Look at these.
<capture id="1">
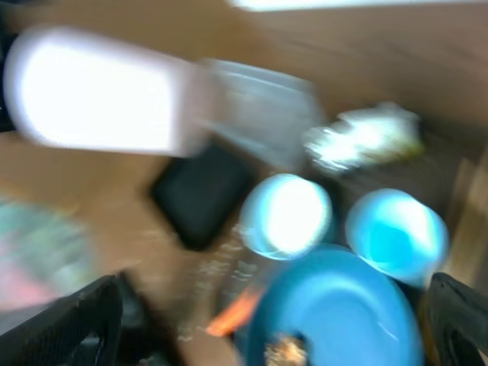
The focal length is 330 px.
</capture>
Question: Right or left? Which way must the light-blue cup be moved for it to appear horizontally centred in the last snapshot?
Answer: left

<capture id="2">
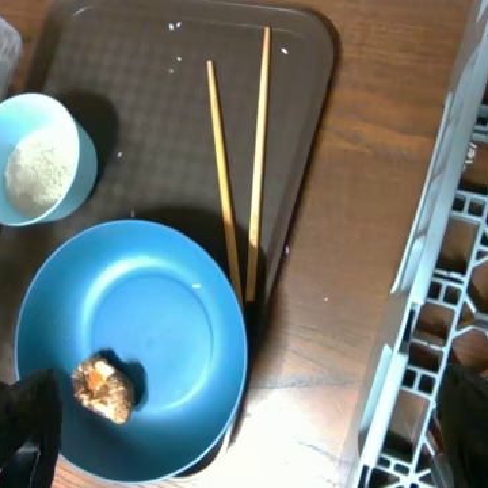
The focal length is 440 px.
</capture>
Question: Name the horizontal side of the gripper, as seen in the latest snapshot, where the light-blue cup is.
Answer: left

